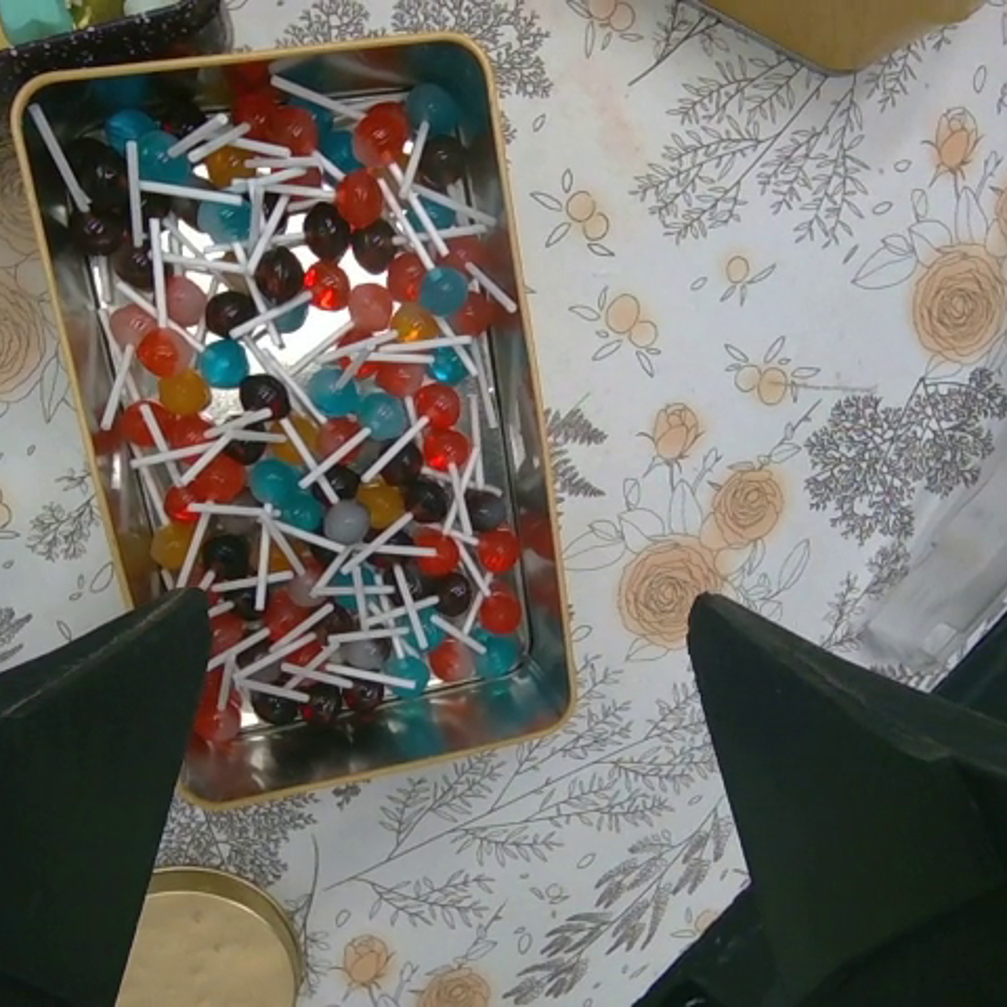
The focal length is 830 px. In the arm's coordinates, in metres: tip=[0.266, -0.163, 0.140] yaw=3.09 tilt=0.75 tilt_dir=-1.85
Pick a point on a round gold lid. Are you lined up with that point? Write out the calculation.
Round gold lid: at (212, 945)
Spot straight below the gripper: (383, 518)
Error right in the picture ≈ -0.058 m
Error up in the picture ≈ -0.145 m
Picture right, in the arm's axes = (cos(yaw), sin(yaw)) = (cos(3.09), sin(3.09)) = (-0.999, 0.052)
Picture up, in the arm's axes = (-sin(yaw), cos(yaw)) = (-0.052, -0.999)
Move = error right × picture right + error up × picture up = -0.058 × (-0.999, 0.052) + (-0.145) × (-0.052, -0.999) = (0.065, 0.142) m
Goal = tip + move = (0.266, -0.163) + (0.065, 0.142) = (0.331, -0.021) m
Distance to move = √(0.065² + 0.142²) = 0.156 m
Lined up (within 0.02 m)? 0.156 ≥ 0.02, so no
